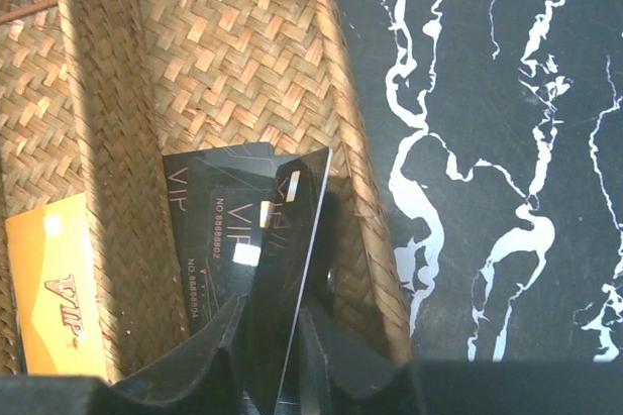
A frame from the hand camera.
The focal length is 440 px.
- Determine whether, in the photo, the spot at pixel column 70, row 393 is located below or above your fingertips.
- The spot at pixel column 70, row 393 appears below the fingertips in the photo.
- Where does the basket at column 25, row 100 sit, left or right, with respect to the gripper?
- Should be left.
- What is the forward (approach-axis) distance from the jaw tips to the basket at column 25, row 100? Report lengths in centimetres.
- That'd be 10.8 centimetres.
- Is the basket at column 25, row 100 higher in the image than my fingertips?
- Yes.
